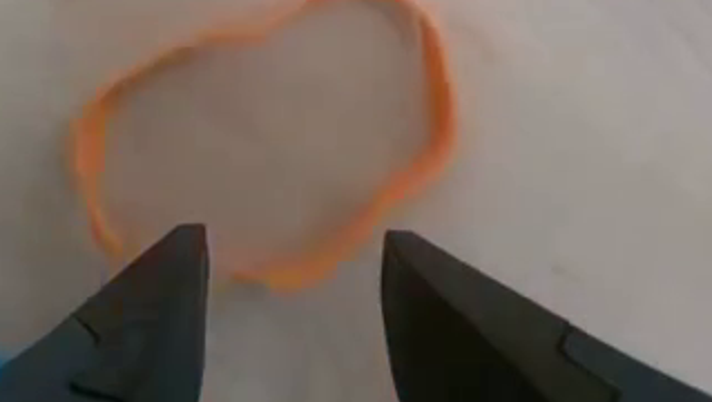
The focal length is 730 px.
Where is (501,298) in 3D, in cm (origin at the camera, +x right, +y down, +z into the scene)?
(1.6, 1.1, 8.7)

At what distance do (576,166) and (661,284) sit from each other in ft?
0.103

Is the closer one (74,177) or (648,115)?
(74,177)

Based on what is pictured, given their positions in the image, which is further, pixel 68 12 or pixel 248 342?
pixel 248 342

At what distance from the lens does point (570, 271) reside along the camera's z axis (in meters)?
0.144

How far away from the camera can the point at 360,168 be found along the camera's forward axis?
0.126 m

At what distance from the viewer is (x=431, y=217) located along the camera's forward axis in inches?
5.22

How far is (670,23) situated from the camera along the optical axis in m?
0.135

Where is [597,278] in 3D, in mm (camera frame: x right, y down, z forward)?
(44, 14, 146)

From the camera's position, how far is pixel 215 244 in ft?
0.400

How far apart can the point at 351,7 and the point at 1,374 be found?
80 millimetres

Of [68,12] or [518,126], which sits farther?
[518,126]

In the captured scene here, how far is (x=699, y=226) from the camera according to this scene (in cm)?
15.0

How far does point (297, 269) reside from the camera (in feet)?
0.417

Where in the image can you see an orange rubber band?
[271,132]

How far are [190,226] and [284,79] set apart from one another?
30 mm

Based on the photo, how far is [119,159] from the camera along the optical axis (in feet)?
0.370

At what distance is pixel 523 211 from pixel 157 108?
6.8 centimetres
